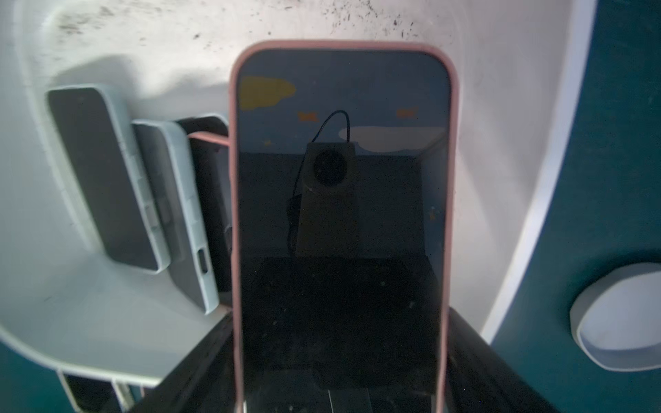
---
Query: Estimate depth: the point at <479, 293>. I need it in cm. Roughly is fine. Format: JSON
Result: {"estimate_cm": 14}
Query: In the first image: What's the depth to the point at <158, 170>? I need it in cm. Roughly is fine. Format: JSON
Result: {"estimate_cm": 18}
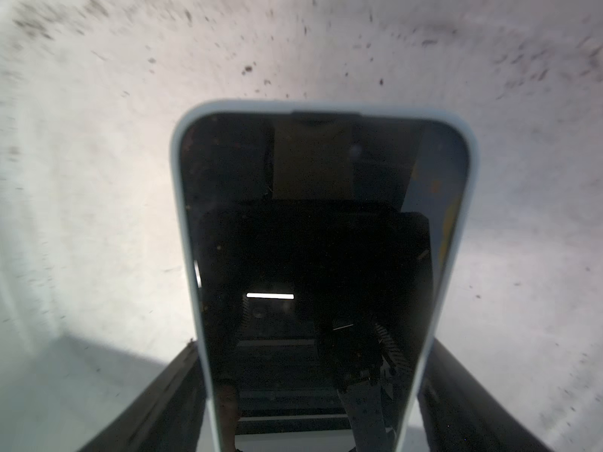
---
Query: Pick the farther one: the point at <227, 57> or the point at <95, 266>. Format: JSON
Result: {"estimate": "point at <95, 266>"}
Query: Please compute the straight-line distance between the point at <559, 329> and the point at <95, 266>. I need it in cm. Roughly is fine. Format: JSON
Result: {"estimate_cm": 23}
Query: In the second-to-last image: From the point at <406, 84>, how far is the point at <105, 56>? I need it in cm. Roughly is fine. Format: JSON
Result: {"estimate_cm": 23}
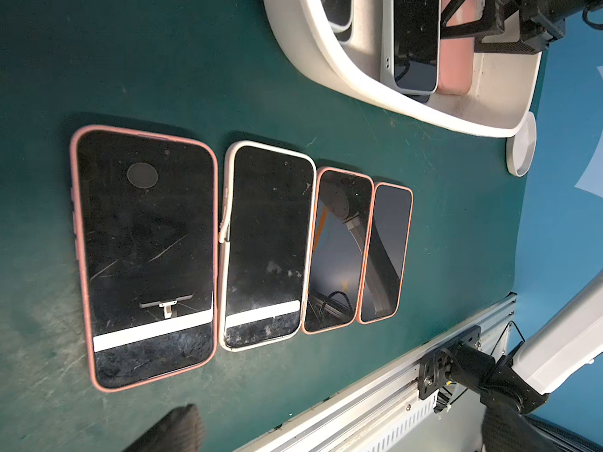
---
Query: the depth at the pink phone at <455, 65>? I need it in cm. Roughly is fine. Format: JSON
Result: {"estimate_cm": 34}
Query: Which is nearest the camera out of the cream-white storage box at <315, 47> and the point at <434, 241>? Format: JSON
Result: {"estimate": "cream-white storage box at <315, 47>"}
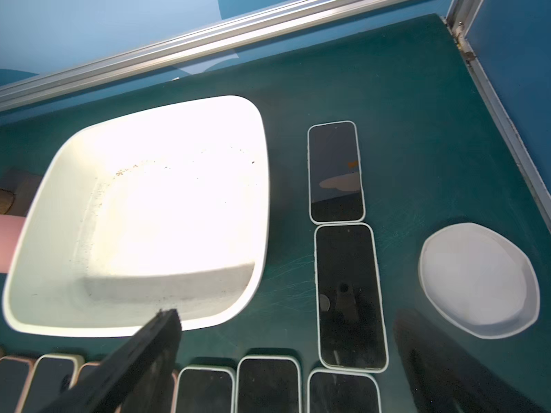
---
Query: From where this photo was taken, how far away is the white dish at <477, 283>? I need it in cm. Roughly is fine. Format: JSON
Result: {"estimate_cm": 26}
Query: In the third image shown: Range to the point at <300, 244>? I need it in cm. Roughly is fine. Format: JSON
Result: {"estimate_cm": 26}
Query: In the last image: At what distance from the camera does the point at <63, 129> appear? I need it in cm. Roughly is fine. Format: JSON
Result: {"estimate_cm": 53}
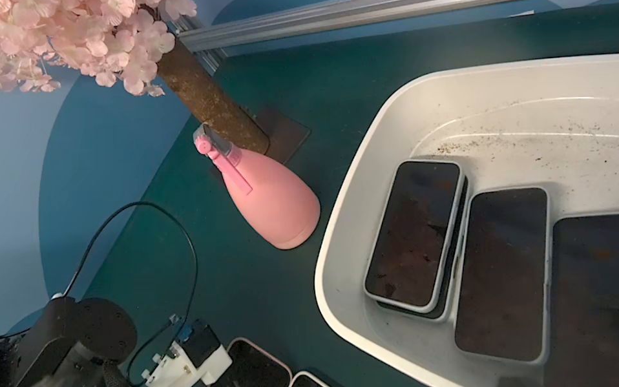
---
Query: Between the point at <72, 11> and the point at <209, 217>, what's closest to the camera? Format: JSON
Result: {"estimate": "point at <72, 11>"}
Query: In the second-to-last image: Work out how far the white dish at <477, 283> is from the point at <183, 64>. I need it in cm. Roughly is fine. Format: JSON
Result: {"estimate_cm": 58}
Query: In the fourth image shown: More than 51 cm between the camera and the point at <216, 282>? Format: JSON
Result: {"estimate": false}
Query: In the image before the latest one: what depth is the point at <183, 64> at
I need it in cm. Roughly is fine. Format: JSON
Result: {"estimate_cm": 47}
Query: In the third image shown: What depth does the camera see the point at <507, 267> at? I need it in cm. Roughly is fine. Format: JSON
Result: {"estimate_cm": 59}
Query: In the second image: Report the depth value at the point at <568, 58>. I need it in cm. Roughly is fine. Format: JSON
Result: {"estimate_cm": 8}
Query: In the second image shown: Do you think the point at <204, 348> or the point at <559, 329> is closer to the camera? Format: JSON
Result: {"estimate": "point at <204, 348>"}
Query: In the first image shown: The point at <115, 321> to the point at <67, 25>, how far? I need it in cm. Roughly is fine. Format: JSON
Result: {"estimate_cm": 22}
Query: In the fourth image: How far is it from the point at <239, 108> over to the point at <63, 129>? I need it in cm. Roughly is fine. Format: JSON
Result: {"estimate_cm": 47}
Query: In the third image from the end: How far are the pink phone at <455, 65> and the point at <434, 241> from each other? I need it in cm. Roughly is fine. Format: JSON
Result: {"estimate_cm": 21}
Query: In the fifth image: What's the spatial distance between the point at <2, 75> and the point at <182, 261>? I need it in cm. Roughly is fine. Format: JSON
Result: {"estimate_cm": 34}
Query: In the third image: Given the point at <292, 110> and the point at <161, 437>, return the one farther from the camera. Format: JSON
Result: {"estimate": "point at <292, 110>"}
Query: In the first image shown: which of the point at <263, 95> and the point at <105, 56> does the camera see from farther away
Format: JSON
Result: {"estimate": "point at <105, 56>"}
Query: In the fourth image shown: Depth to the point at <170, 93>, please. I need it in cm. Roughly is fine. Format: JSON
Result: {"estimate_cm": 49}
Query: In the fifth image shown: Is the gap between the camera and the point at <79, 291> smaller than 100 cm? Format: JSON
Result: {"estimate": true}
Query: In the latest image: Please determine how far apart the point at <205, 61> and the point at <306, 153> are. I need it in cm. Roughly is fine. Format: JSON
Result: {"estimate_cm": 40}
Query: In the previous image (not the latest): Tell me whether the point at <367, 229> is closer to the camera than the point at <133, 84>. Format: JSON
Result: {"estimate": true}
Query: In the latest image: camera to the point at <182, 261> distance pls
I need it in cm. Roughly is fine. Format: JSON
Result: {"estimate_cm": 66}
